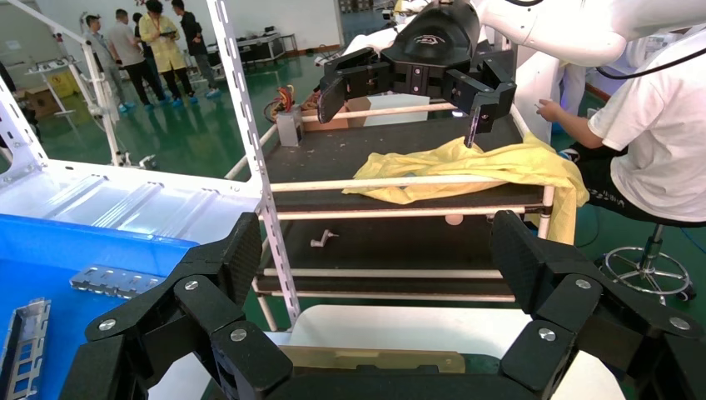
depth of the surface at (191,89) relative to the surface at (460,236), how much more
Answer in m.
The additional distance from the camera to the surface at (191,89), beyond the surface at (460,236), is 3.134 metres.

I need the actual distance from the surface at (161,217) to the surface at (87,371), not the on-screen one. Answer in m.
The Euclidean distance from the surface at (161,217) to the surface at (87,371) measures 0.606 metres.

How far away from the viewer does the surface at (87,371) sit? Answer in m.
The z-distance from the camera to the surface at (87,371) is 0.077 metres.

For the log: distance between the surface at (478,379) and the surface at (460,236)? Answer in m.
The real-world distance between the surface at (478,379) and the surface at (460,236) is approximately 1.554 metres.

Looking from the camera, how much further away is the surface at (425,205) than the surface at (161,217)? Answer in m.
Measured from the camera, the surface at (425,205) sits behind the surface at (161,217) by 0.482 metres.

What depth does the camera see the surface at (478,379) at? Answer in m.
The surface at (478,379) lies at roughly 0.071 metres from the camera.

